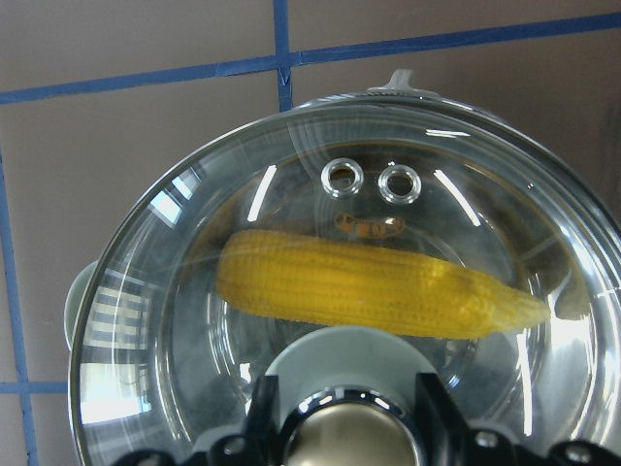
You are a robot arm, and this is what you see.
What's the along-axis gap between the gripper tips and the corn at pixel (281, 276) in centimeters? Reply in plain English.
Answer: Close to 7.9 centimetres.
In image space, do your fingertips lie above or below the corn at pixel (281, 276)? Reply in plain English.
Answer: In the camera image, the fingertips are below the corn at pixel (281, 276).
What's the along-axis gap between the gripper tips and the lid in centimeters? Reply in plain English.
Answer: Close to 9.0 centimetres.
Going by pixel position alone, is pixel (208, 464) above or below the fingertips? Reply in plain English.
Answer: Pixel (208, 464) appears below the fingertips in the picture.
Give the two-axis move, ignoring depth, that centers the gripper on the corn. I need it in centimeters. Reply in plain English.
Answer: Needs 2.9 centimetres to the left and 2.9 centimetres up to point at the corn.
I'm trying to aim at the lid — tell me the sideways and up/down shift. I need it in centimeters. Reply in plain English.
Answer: Jog 3.7 centimetres to the left and 5.9 centimetres up.
